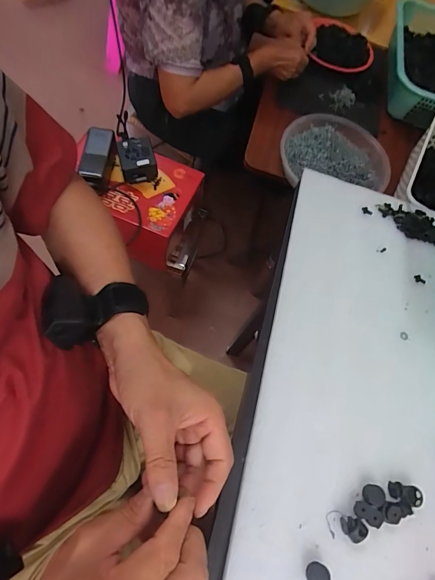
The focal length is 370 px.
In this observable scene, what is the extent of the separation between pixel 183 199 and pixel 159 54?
0.959 ft

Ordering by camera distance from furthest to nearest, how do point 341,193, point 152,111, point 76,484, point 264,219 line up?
point 264,219
point 152,111
point 341,193
point 76,484

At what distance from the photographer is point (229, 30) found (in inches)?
35.65

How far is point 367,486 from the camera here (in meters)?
0.325

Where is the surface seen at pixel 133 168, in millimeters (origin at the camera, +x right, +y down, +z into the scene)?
(-181, -261, 787)

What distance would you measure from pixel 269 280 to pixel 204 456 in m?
0.934

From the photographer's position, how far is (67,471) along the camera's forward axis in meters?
0.349

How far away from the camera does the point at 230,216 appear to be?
122.5 centimetres

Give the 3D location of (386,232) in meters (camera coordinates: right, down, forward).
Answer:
(0.212, -0.073, 0.463)

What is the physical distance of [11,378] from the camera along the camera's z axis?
0.278 metres

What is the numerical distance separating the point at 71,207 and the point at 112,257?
71 mm

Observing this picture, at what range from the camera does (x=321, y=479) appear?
0.325 metres

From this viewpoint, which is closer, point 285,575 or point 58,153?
point 285,575

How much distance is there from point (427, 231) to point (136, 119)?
903 mm

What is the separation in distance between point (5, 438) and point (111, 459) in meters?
0.150

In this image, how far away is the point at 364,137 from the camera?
32.97 inches

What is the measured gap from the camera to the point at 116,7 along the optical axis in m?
0.836

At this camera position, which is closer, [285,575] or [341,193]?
[285,575]

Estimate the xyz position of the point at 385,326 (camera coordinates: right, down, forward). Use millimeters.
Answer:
(184, 40, 402)

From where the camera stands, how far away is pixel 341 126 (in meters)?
0.840

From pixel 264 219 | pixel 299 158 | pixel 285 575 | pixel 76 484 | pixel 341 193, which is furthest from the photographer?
pixel 264 219

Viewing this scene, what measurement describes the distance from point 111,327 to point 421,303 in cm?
34.5

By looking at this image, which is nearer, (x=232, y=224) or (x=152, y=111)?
(x=152, y=111)
